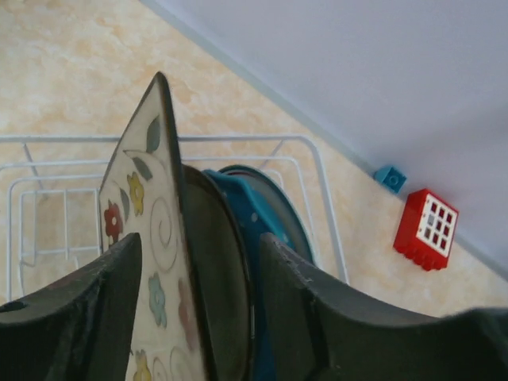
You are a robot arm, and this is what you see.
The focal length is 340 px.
**Question:** What is the depth gap between the gripper fingertips and the blue plate seen at 267,218, along the approach direction only?
**Answer:** About 0.056 m.

**Question:** how far forward along the tool axis is the dark round plate seen at 219,245 relative to the finger tips
**Answer:** About 0.035 m.

**Question:** What lateral offset separates the blue plate seen at 267,218 from the gripper's fingertips?
**Answer:** 0.042 m to the right.

**Question:** Tell me the sideways distance I'd have to cover to line up with the dark round plate seen at 219,245.
**Answer:** 0.010 m to the right.

